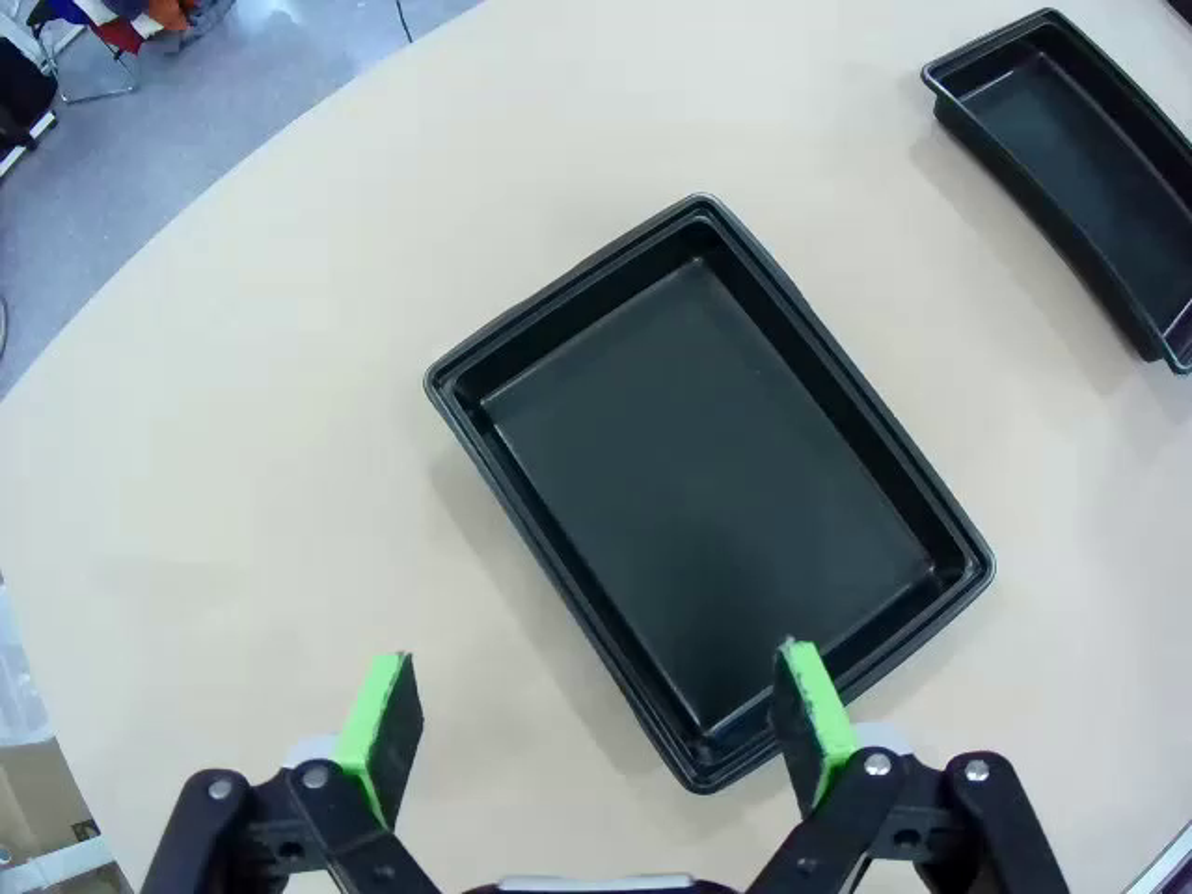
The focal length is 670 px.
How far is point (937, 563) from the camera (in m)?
0.24
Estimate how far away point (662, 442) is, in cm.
26.7
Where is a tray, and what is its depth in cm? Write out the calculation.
Position in the image: (710, 483)
Opposite edges: (558, 590), (862, 380)
Span in pixels = √((862 - 558)² + (590 - 380)²) = 369 px
Real span ≈ 13.6 cm
Depth = focal length × real span / span in pixels = 670 × 13.6 / 369 = 24.7 cm
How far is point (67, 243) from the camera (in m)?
1.46
